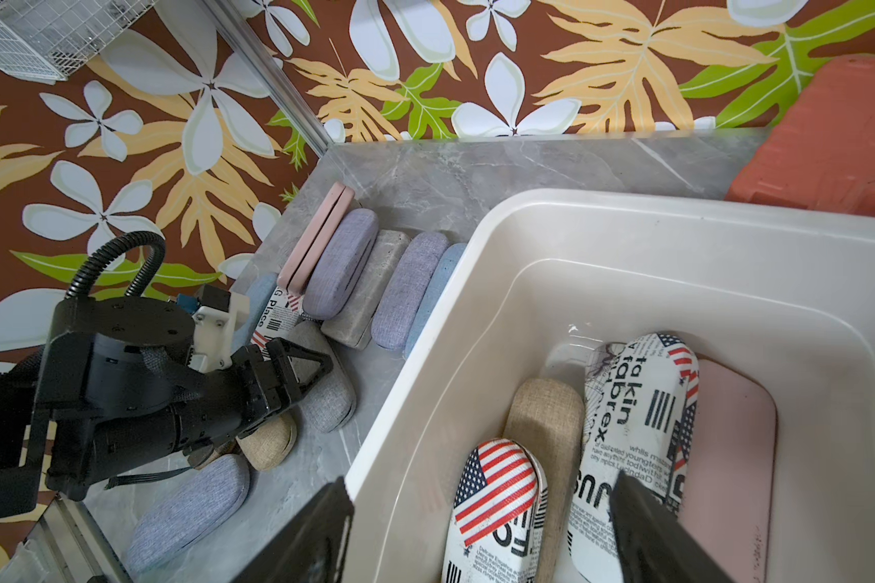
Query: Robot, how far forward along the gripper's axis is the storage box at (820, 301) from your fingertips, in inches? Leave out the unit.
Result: 3.9
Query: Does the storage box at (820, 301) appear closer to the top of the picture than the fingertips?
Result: yes
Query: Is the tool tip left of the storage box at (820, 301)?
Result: yes
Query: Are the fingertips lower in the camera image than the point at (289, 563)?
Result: no
